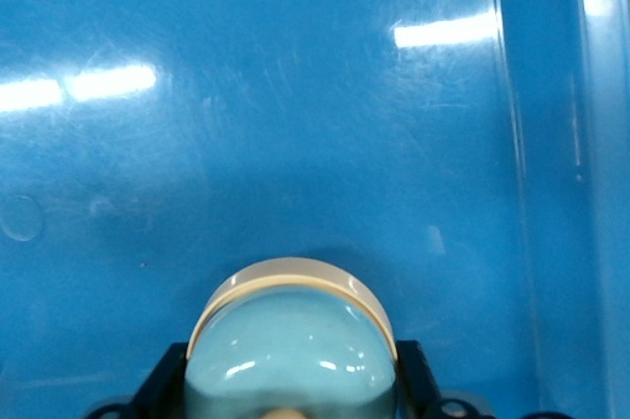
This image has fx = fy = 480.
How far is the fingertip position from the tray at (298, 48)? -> Around 105 millimetres, I'd say.
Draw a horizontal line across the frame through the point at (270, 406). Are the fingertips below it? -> No.
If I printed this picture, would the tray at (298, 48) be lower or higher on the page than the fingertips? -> The tray at (298, 48) is higher in the picture.
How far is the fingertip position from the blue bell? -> Around 52 millimetres, I'd say.
